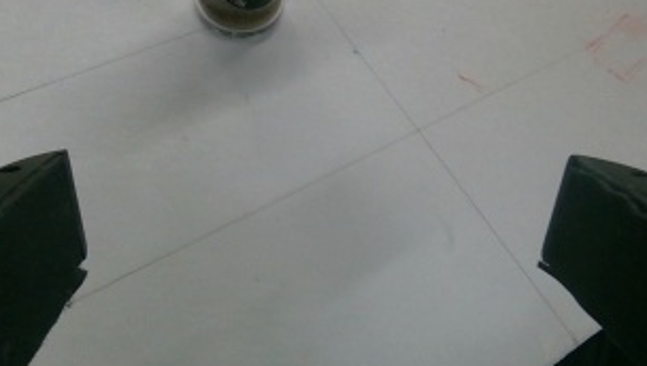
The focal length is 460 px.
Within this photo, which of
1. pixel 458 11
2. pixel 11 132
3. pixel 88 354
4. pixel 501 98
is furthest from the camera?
pixel 458 11

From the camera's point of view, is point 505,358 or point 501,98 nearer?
point 505,358

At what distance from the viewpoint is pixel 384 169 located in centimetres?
19.9

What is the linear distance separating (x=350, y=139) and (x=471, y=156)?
55 mm

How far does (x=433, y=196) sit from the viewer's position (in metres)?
0.197

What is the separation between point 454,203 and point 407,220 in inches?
0.91

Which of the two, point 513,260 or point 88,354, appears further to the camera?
point 513,260

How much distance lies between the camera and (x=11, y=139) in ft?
0.558

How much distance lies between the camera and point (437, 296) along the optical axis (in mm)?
178

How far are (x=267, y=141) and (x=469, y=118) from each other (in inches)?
3.73

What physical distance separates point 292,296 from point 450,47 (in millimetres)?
149

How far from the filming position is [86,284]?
15.3 centimetres

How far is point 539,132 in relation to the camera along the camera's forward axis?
0.734 feet

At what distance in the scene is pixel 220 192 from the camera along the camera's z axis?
0.587ft

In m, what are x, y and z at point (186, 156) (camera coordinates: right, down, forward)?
(-0.055, -0.011, 0.183)

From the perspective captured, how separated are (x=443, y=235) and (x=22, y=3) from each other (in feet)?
0.694

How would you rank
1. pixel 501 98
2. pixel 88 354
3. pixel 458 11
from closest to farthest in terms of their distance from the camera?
pixel 88 354, pixel 501 98, pixel 458 11

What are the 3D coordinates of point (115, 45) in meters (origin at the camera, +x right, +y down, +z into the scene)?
(-0.092, -0.061, 0.201)

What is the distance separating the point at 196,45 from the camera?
0.687ft

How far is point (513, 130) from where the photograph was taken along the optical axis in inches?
8.71

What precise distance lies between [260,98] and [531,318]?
0.463ft

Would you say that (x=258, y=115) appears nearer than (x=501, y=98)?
Yes

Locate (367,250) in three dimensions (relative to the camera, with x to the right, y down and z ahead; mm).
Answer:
(17, 26, 181)
